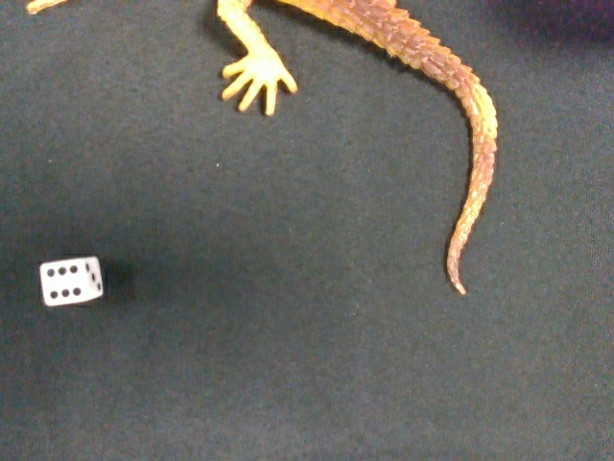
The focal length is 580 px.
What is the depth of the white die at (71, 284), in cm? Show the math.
Physical span ≈ 1.7 cm
Edge pixels: (69, 258), (74, 304)
Span in the image = √((74 − 69)² + (304 − 258)²) = 46 px
Distance = focal length × physical span / span in the image = 580 × 1.7 / 46 = 21.4 cm
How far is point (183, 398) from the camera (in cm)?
23.1
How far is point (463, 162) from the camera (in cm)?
22.8
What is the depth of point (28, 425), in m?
0.233
